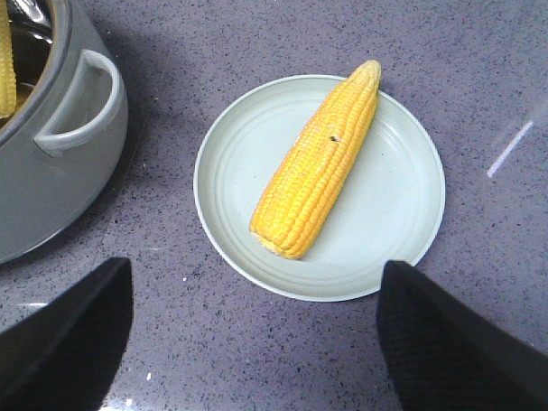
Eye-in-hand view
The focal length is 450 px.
If this photo were cropped to just its left half, would most of the white plate near column 384, row 217 survive the crop?
A: yes
B: no
Answer:
B
Which of the image's two halves, right or left, should you print if you want the white plate near column 384, row 217 in the print?
A: right
B: left
Answer:
A
Suppose a robot must pull the pot near column 49, row 162, not push it, so it ends up further off-centre in the image. Which side of the pot near column 49, row 162 should the gripper hold, left or right?
A: right
B: left
Answer:
B
